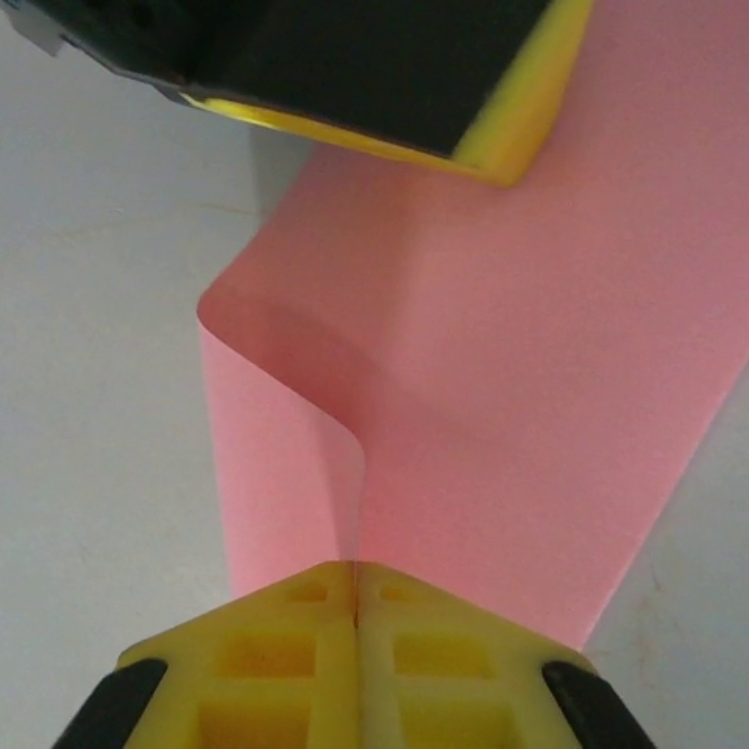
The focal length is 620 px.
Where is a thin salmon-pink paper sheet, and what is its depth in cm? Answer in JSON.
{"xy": [500, 367], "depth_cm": 11.5}
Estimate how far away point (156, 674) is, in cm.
6.1
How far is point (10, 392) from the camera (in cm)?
16.5
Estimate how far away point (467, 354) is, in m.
0.118
